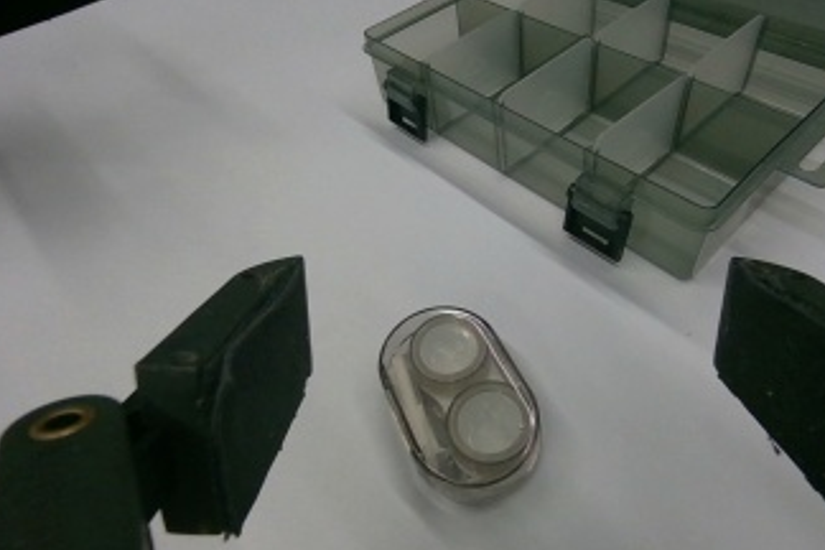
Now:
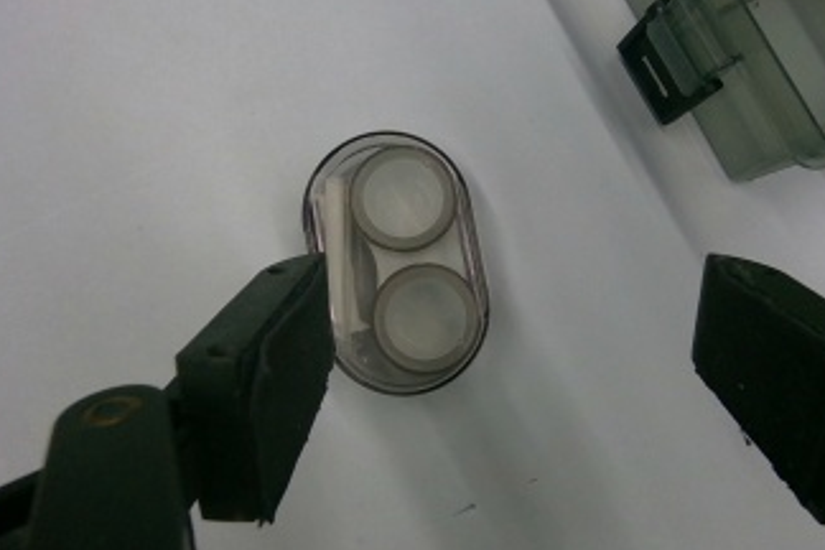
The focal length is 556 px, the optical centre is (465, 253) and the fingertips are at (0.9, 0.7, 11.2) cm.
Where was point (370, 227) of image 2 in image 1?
[430, 373]
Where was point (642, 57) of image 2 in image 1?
[582, 228]
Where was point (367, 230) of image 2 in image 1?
[429, 375]
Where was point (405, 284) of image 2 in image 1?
[465, 403]
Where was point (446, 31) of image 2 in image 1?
[448, 256]
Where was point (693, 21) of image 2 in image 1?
[593, 184]
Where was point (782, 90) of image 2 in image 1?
[664, 195]
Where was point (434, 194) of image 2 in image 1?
[469, 340]
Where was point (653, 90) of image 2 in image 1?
[597, 244]
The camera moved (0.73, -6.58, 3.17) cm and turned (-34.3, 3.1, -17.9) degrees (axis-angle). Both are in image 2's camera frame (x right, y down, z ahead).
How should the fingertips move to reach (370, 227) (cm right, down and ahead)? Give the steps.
In image 1: (430, 373)
Lens distortion: small
Corrected for the turn = (430, 373) rotated by (34.3, -3.1, 17.9) degrees = (414, 9)
Disparity in y = 9 − 227 = -218 px
Pixels from centre = 9 − 253 = -244 px
Depth = (focal length × move down − pixels from centre × move ahead) ÷ disparity = (556 × (-6.58) − (-244) × 3.17) ÷ (-218) = (-3658.48 − (-773.48)) ÷ (-218) = -2885 ÷ (-218) = 13.2 cm
Right of the camera = (x − centre x) × depth ÷ focal length = (370 − 465) × 13.2 ÷ 556 = -2.3 cm
Down from the camera = (y − centre y) × depth ÷ focal length = (227 − 253) × 13.2 ÷ 556 = -0.6 cm
Offset = (right, down, depth) − fingertips = (-2.3, -0.6, 13.2) − (0.9, 0.7, 11.2) = (-3.2, -1.3, 2.0) cm
Between the fingers? no
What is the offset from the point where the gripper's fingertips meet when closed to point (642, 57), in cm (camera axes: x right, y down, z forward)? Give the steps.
In image 1: (582, 228)
Lens distortion: small
Corrected for the turn = (582, 228) rotated by (34.3, -3.1, 17.9) degrees = (635, -108)
Disparity in y = -108 − 57 = -165 px
Pixels from centre = -108 − 253 = -361 px
Depth = (focal length × move down − pixels from centre × move ahead) ÷ disparity = (556 × (-6.58) − (-361) × 3.17) ÷ (-165) = (-3658.48 − (-1144.37)) ÷ (-165) = -2514.11 ÷ (-165) = 15.2 cm
Right of the camera = (x − centre x) × depth ÷ focal length = (642 − 465) × 15.2 ÷ 556 = 4.8 cm
Down from the camera = (y − centre y) × depth ÷ focal length = (57 − 253) × 15.2 ÷ 556 = -5.4 cm
Offset = (right, down, depth) − fingertips = (4.8, -5.4, 15.2) − (0.9, 0.7, 11.2) = (3.9, -6.1, 4.0) cm
Between the fingers? no
